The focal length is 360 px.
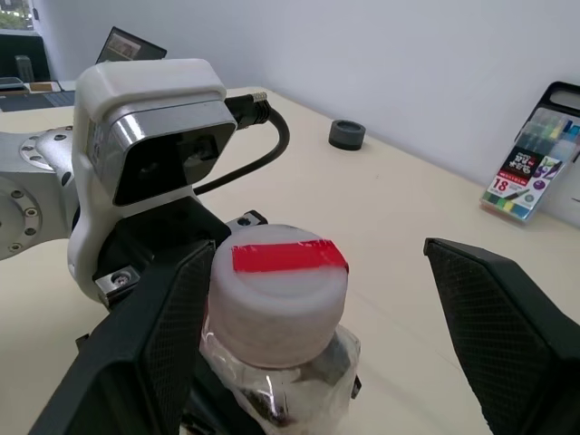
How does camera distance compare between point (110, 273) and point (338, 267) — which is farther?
point (110, 273)

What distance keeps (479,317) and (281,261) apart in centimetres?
5.3

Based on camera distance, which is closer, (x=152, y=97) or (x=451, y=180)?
(x=152, y=97)

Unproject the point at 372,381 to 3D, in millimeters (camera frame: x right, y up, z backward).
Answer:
(68, -127, -279)

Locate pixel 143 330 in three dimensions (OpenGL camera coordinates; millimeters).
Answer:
(-24, -19, -61)

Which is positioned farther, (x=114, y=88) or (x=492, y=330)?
(x=114, y=88)

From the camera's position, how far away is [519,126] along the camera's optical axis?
22.37 inches

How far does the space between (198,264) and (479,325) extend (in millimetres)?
65

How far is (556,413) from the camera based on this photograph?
0.060 m

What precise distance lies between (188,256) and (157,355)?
26mm

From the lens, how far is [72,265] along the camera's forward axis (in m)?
0.159

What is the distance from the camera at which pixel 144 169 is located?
123 mm

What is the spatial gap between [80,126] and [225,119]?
5.0 cm

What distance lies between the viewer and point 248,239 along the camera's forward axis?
0.116 metres

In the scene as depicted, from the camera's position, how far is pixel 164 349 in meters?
0.065

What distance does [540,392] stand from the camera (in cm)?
6.1

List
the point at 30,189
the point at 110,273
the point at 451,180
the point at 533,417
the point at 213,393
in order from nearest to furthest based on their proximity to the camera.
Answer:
the point at 533,417, the point at 213,393, the point at 110,273, the point at 30,189, the point at 451,180

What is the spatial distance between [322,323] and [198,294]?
0.037 m

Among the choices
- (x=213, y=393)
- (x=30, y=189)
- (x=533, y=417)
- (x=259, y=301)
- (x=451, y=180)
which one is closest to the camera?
(x=533, y=417)

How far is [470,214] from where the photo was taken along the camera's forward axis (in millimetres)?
528

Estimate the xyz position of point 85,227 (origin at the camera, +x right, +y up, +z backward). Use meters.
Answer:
(-0.085, -0.004, -0.151)

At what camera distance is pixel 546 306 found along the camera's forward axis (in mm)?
66
